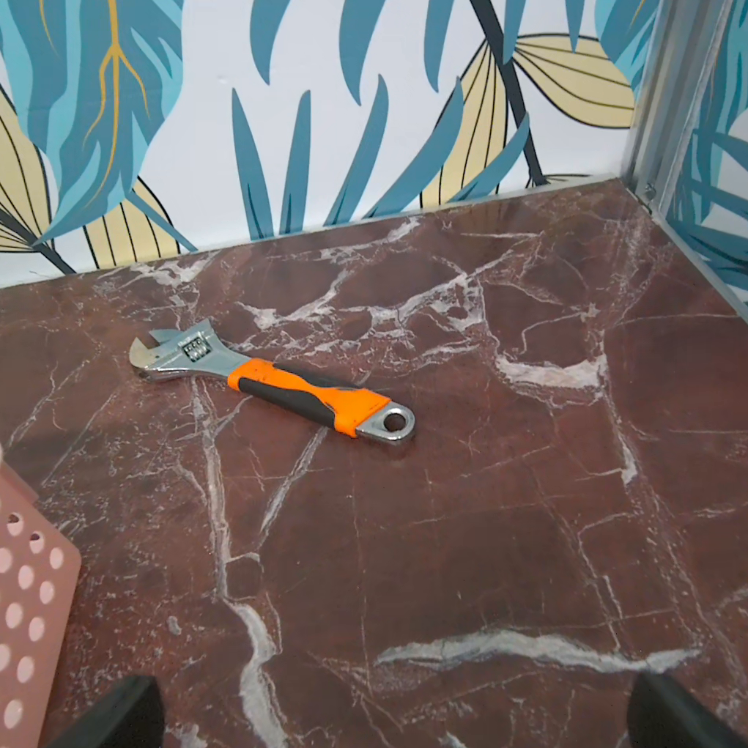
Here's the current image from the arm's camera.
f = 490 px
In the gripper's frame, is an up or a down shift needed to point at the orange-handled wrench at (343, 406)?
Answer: It's down.
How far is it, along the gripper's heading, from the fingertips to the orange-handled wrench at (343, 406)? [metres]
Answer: Approx. 0.19 metres.
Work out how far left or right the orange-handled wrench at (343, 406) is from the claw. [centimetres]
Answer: About 3 centimetres to the left.
